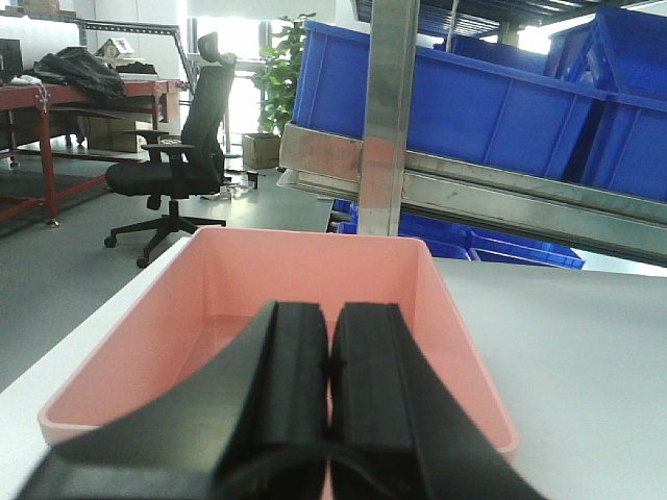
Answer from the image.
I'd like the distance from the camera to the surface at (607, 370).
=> 50.3 cm.
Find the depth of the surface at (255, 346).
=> 9.1 cm.
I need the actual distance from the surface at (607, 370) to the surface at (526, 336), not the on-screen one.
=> 7.9 cm.
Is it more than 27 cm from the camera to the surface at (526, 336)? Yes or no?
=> Yes.
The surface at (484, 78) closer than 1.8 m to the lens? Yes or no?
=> Yes.
